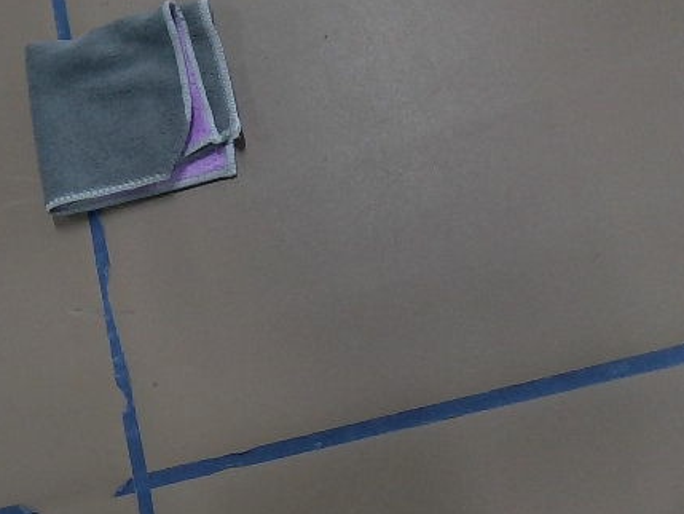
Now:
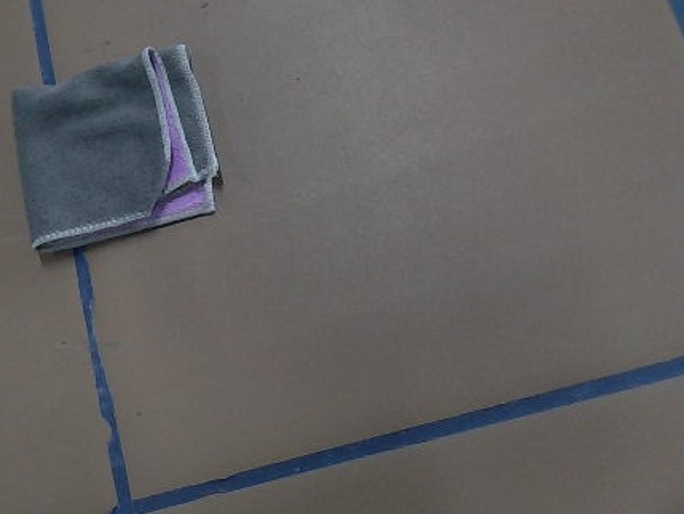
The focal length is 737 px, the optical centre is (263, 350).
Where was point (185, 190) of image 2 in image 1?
[206, 152]
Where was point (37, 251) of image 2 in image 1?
[51, 214]
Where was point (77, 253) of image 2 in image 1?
[92, 216]
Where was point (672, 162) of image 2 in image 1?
out of view
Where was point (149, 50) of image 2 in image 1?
[169, 4]
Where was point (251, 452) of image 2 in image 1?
[271, 425]
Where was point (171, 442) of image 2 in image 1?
[188, 414]
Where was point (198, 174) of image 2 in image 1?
[219, 136]
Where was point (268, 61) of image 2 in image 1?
[295, 17]
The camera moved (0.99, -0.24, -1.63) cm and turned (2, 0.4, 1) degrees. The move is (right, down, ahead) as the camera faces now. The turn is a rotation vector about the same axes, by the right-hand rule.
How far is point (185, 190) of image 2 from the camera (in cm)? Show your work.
In image 1: (206, 152)
Lens distortion: small
Without the rotation = (206, 152) rotated by (-2, -0.4, -1) degrees = (198, 180)
Disparity in x = 198 - 185 = 13 px
Pixels from centre = 198 - 263 = -65 px
Depth = (focal length * move right - pixels from centre * move ahead) / disparity = (737 * 0.99 - (-65) * (-1.63)) / 13 = (729.63 - 105.95) / 13 = 623.68 / 13 = 48.0 cm
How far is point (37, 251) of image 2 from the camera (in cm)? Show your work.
In image 1: (51, 214)
Lens distortion: small
Without the rotation = (51, 214) rotated by (-2, -0.4, -1) degrees = (45, 244)
Disparity in x = 45 - 37 = 8 px, too small to triangulate
Estimated depth ≈ 51.4 cm
